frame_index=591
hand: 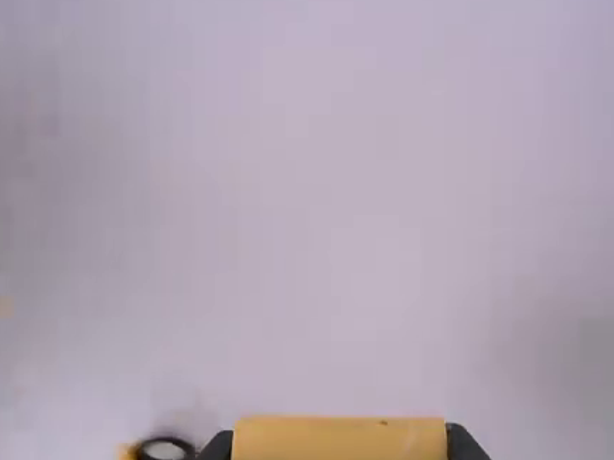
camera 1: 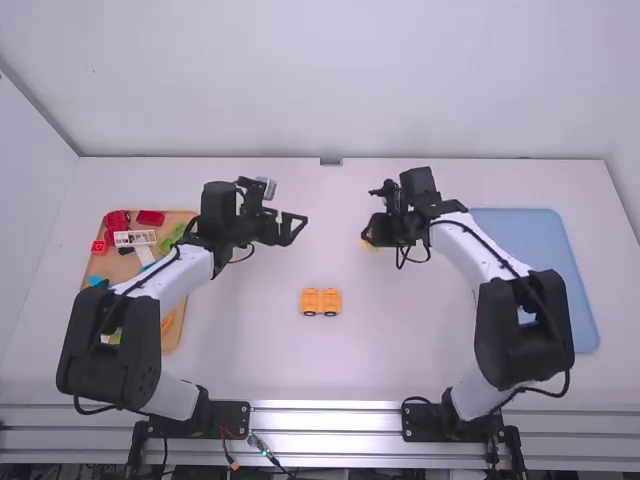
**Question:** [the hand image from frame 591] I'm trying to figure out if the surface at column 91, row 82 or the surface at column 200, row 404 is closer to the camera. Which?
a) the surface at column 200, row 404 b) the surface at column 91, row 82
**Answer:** a)

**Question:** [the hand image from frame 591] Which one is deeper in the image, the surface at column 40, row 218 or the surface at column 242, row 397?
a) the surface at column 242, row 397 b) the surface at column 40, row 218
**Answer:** b)

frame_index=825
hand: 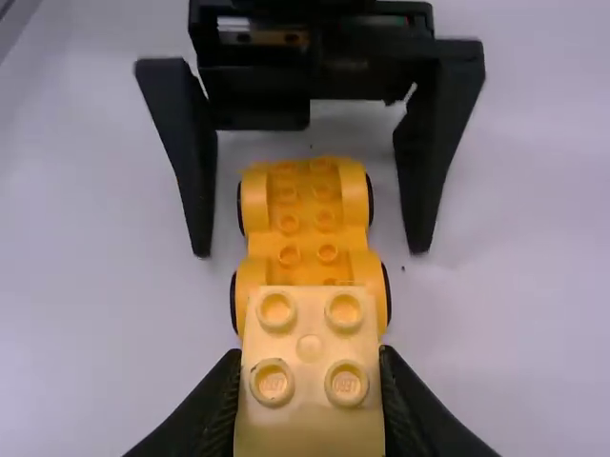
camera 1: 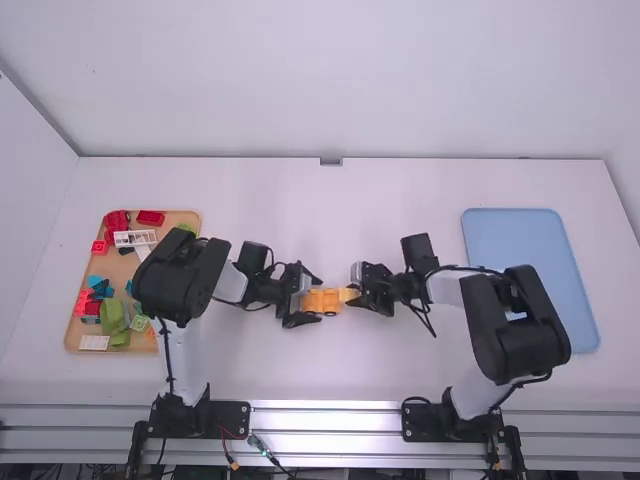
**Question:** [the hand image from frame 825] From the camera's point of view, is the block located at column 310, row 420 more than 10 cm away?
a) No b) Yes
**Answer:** a)

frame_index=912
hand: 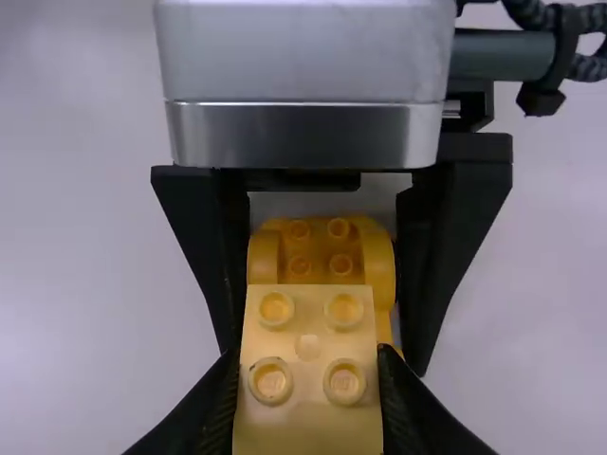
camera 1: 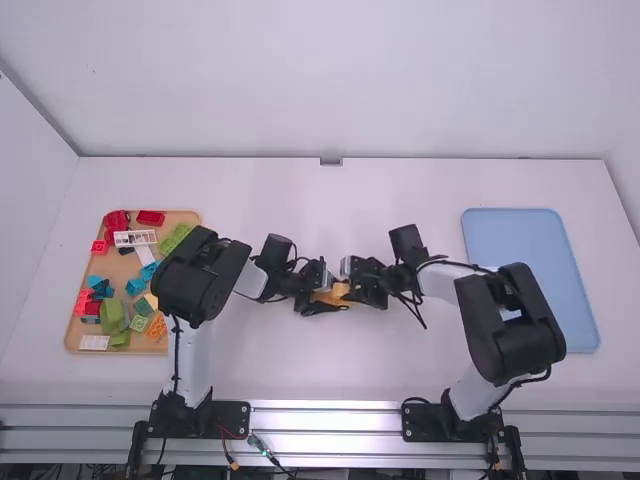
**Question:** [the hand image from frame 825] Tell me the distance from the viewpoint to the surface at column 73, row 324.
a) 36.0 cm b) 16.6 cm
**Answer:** b)

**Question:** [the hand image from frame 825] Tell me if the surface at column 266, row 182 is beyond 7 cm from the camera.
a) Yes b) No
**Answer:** a)

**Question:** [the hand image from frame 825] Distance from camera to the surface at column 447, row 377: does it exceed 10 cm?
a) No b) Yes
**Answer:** b)

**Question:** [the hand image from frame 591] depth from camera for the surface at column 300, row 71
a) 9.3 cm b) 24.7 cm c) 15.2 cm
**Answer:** b)

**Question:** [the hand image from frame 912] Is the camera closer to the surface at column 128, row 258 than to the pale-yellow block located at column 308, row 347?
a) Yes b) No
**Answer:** b)

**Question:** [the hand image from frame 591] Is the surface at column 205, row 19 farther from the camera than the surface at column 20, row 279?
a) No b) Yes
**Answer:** a)

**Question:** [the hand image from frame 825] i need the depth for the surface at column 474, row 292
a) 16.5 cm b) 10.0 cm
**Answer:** a)

